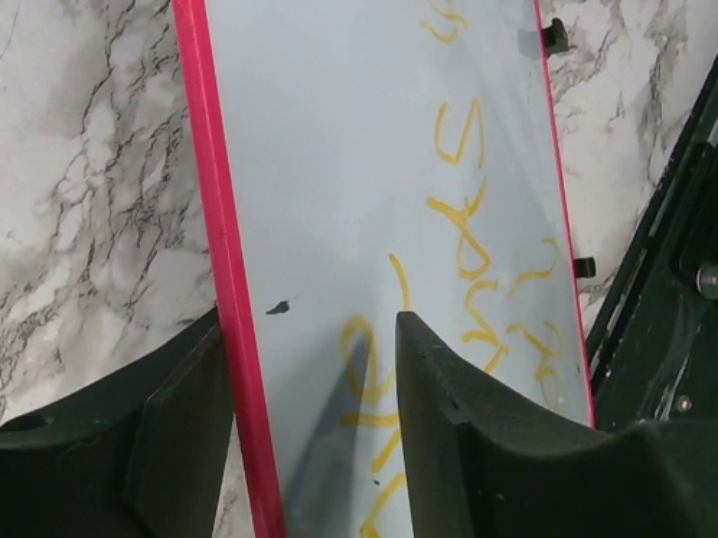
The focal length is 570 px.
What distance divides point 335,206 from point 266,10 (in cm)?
5.1

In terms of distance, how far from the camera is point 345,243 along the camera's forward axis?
15.3cm

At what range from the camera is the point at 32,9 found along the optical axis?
0.266 metres

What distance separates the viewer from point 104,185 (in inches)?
11.01

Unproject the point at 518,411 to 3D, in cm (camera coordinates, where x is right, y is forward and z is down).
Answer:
(2.3, 8.4, 2.1)

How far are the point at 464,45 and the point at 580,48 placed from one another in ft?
0.688

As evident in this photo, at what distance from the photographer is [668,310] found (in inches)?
17.15

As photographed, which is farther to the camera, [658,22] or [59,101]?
[658,22]

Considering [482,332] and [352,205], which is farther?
[482,332]

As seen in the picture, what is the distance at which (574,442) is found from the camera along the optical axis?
0.068m

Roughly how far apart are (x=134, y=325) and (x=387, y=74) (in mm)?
187

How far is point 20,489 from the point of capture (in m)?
0.050

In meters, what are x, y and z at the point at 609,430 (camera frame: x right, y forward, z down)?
(0.180, 0.415, 0.116)

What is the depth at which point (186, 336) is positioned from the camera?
0.119 metres

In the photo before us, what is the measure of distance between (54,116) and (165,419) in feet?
0.793

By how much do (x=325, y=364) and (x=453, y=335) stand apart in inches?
3.02

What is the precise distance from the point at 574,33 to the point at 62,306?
1.232ft

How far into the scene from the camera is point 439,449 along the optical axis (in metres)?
0.086

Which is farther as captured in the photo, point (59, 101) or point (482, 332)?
point (59, 101)

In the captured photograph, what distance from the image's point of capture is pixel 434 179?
20.3cm

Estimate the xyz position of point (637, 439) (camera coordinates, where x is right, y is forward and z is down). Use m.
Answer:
(0.018, 0.036, 0.011)

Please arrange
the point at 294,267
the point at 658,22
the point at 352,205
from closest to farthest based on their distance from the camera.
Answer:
the point at 294,267, the point at 352,205, the point at 658,22

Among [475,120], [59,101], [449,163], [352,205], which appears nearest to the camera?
[352,205]
